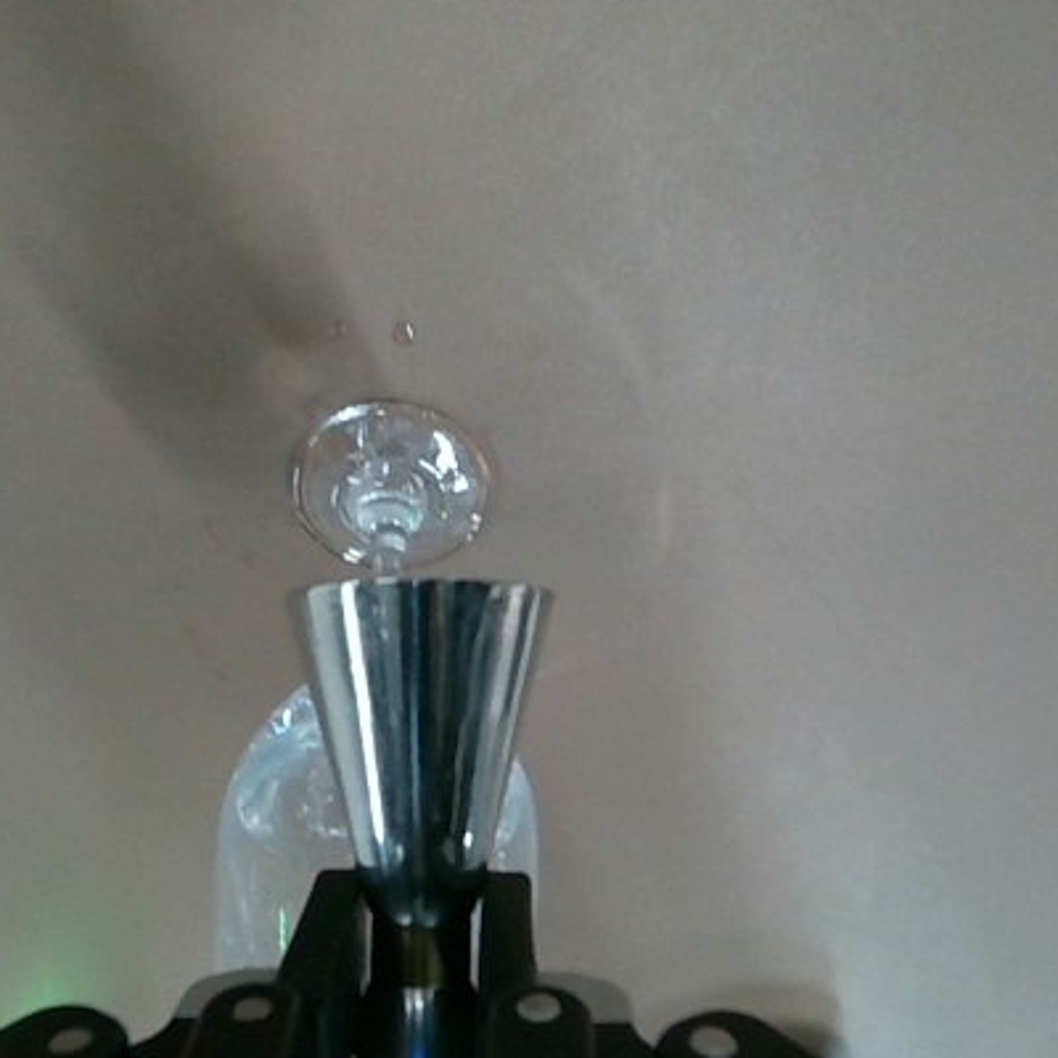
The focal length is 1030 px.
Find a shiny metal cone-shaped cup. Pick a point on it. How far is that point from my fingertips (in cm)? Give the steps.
Where the fingertips would meet: pixel (420, 972), depth ≈ 16.4 cm
Shiny metal cone-shaped cup: pixel (419, 665), depth ≈ 14.1 cm
Forward = object depth - fingertip depth = 14.1 - 16.4 = -2.3 cm
Right of the fingertips ≈ 0.1 cm
Down from the fingertips ≈ -5.1 cm
Total distance = √(forward² + right² + down²) = √((-2.3)² + 0.1² + (-5.1)²) = 5.6 cm
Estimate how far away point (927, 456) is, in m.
0.354
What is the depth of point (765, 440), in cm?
34.7
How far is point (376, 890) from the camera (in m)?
0.147
